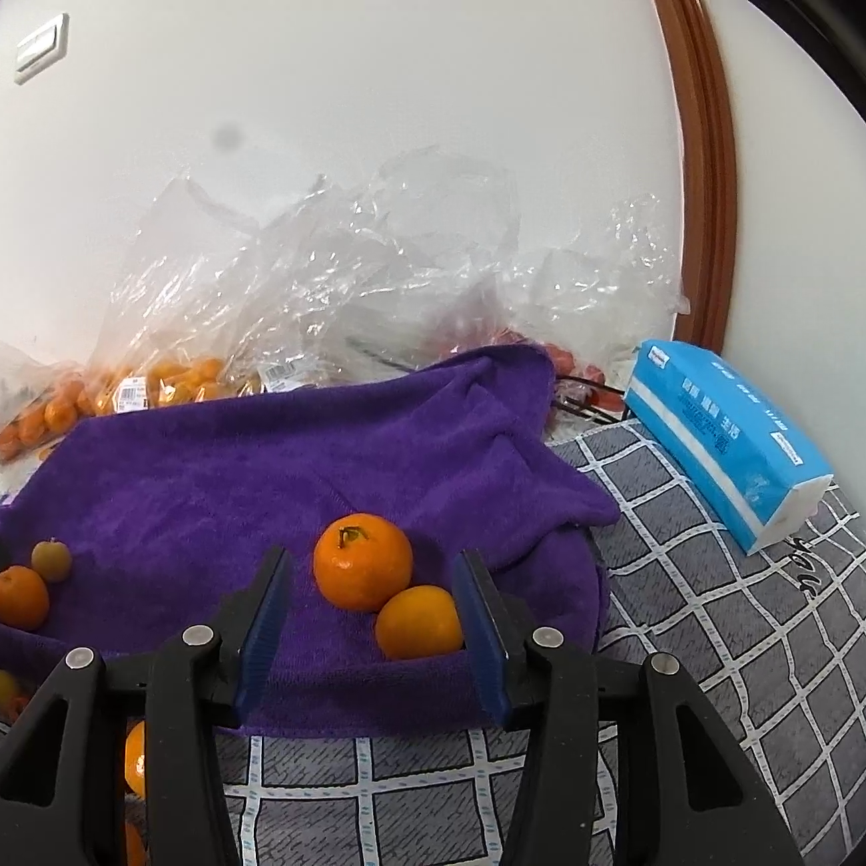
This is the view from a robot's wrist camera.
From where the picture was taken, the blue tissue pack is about 6.8 in away.
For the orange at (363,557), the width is 1.6 in.
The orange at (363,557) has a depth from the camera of 6.2 in.
